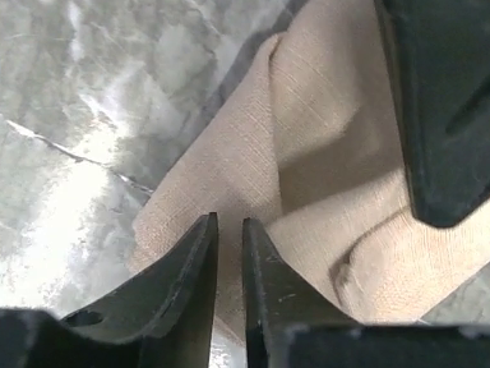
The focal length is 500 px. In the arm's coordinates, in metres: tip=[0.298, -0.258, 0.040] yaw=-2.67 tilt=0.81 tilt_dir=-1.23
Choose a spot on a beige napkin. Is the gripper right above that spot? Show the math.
Beige napkin: pixel (300, 153)
Spot straight below the gripper: (228, 225)
Error right in the image ≈ 0.027 m
Error up in the image ≈ 0.021 m
Image right, in the arm's axes = (cos(yaw), sin(yaw)) = (cos(-2.67), sin(-2.67)) = (-0.891, -0.454)
Image up, in the arm's axes = (-sin(yaw), cos(yaw)) = (0.454, -0.891)
Move = error right × image right + error up × image up = 0.027 × (-0.891, -0.454) + 0.021 × (0.454, -0.891) = (-0.015, -0.031) m
Goal = tip + move = (0.298, -0.258) + (-0.015, -0.031) = (0.283, -0.289) m
Distance to move = √((-0.015)² + (-0.031)²) = 0.034 m
Lined up (within 0.02 m)? 0.034 ≥ 0.02, so no
